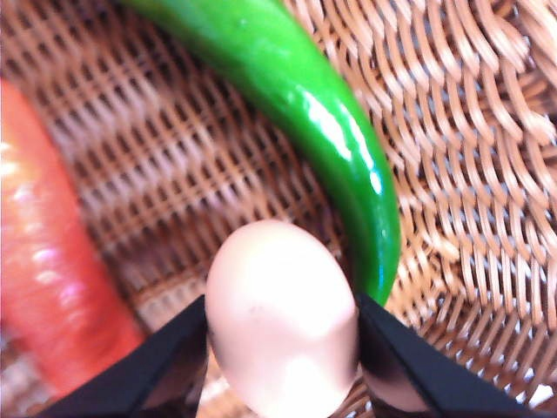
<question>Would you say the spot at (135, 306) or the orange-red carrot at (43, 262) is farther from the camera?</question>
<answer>the spot at (135, 306)</answer>
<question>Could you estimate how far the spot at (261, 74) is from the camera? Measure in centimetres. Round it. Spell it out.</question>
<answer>eleven centimetres</answer>
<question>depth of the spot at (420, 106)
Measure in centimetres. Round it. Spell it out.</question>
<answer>thirteen centimetres</answer>
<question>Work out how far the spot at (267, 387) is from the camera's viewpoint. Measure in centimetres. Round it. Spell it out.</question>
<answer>nine centimetres</answer>
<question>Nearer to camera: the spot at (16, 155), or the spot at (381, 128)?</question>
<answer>the spot at (16, 155)</answer>
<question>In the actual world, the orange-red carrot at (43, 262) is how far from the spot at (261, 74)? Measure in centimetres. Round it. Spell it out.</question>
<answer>eight centimetres</answer>
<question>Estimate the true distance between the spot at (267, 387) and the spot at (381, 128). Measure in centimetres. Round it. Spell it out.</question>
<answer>nine centimetres</answer>
